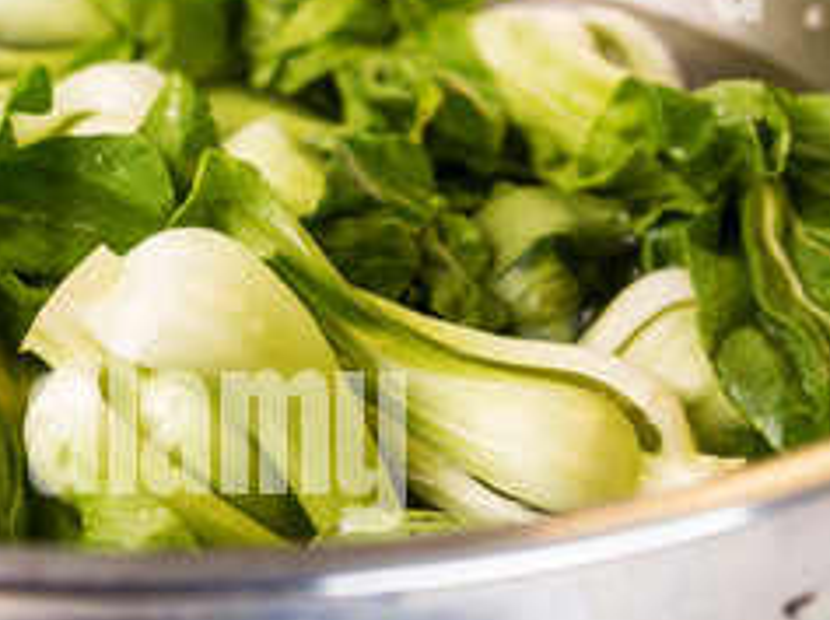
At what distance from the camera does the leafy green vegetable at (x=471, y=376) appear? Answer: It's roughly 0.461 m from the lens.
